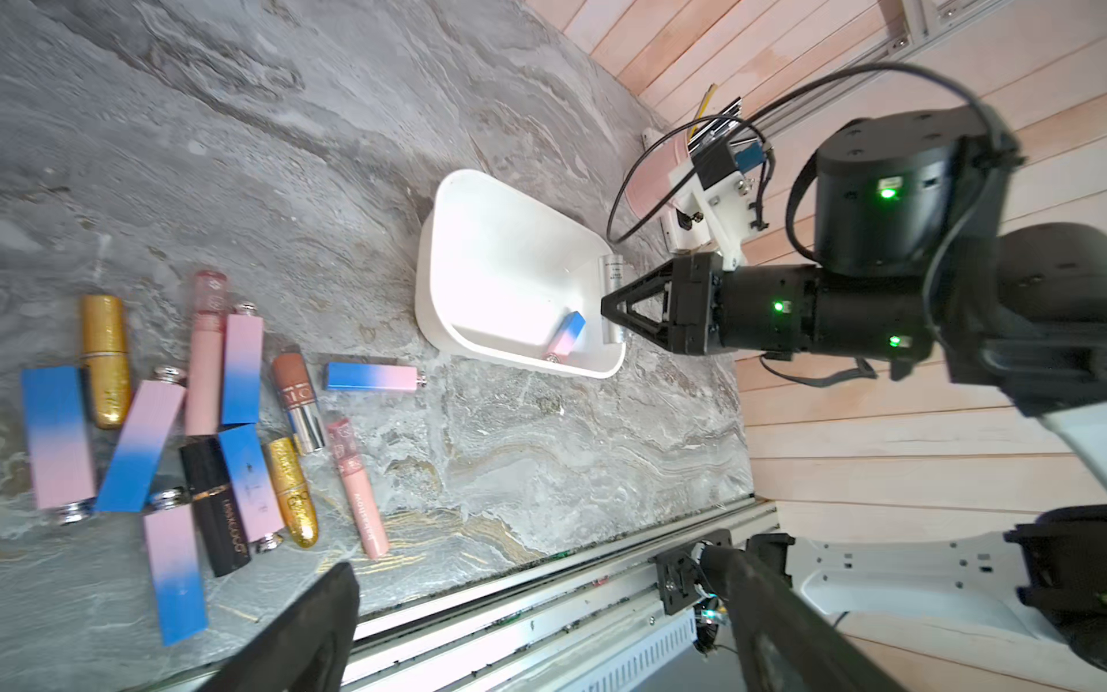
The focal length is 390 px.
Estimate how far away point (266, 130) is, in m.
0.312
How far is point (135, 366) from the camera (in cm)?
24.1
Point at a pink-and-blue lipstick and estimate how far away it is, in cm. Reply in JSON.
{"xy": [563, 342], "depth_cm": 44.0}
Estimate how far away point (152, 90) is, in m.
0.271
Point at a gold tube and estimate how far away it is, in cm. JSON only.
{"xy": [290, 484], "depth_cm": 26.4}
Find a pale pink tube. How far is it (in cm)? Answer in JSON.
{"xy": [343, 440], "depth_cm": 29.4}
